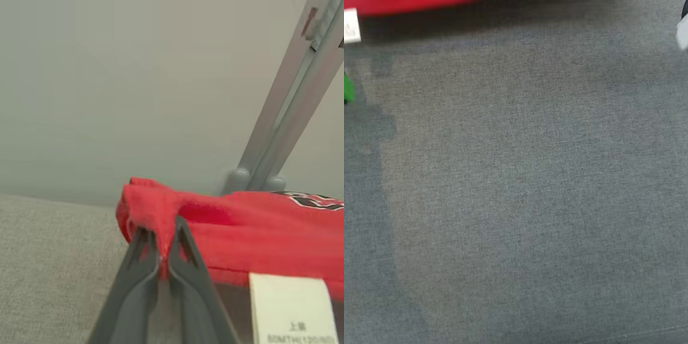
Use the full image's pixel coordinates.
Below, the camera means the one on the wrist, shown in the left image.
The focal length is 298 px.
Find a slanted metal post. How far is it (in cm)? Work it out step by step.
Location: (299, 91)
Edges: (272, 83), (318, 106)
Size in pixels = √((318 - 272)² + (106 - 83)²) = 51 px
True size ≈ 7.9 cm
Distance from the camera = focal length × true size / size in pixels = 298 × 7.9 / 51 = 46.2 cm
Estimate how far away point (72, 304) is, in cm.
19.2
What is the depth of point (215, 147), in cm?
51.8
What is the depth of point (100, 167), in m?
0.557
